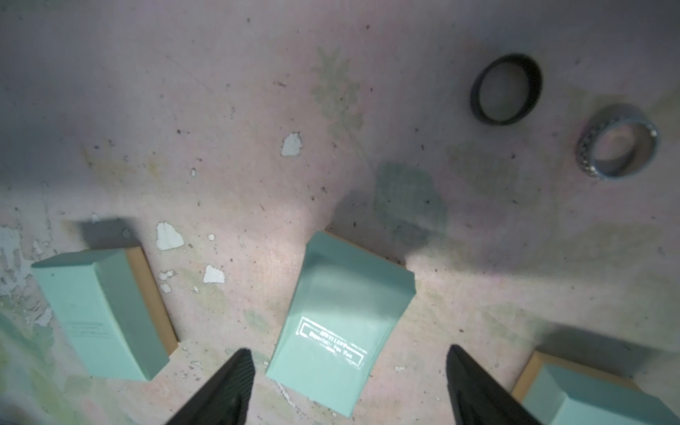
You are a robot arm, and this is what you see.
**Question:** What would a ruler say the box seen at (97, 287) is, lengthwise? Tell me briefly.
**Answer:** Probably 82 mm.

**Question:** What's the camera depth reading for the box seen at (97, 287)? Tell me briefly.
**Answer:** About 133 mm.

